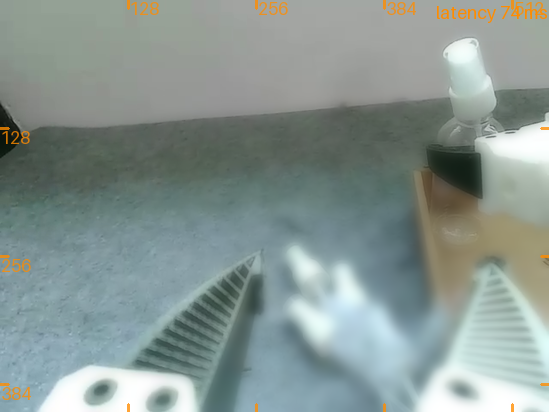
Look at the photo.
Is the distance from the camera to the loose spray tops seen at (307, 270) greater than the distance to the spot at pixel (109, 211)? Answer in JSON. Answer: {"result": false}
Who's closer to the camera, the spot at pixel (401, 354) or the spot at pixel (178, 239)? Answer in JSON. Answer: {"result": "spot at pixel (401, 354)"}
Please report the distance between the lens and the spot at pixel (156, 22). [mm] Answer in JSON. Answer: {"result_mm": 413}
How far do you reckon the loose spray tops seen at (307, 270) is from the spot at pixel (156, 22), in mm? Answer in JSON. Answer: {"result_mm": 316}
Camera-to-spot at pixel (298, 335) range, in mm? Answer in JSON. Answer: {"result_mm": 258}
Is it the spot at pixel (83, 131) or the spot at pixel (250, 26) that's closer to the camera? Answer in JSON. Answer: {"result": "spot at pixel (250, 26)"}
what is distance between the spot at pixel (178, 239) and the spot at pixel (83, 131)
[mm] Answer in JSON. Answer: {"result_mm": 271}
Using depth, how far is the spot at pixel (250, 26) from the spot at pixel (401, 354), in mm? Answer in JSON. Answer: {"result_mm": 339}
